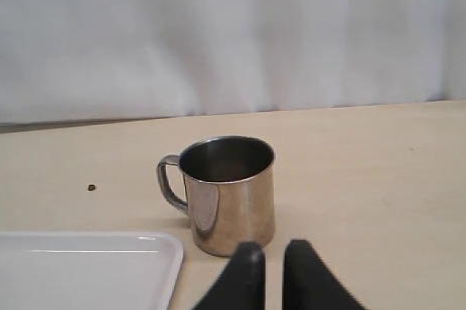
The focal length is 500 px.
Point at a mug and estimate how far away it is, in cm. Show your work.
Pixel: (227, 171)
Endpoints: (215, 137), (215, 254)
Size in pixels = 254 - 137 = 117 px
Real size ≈ 10.5 cm
Distance = focal length × real size / size in pixels = 500 × 10.5 / 117 = 44.9 cm
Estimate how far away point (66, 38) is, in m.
0.63
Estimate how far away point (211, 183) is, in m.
0.39
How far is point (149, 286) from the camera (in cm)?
40.7
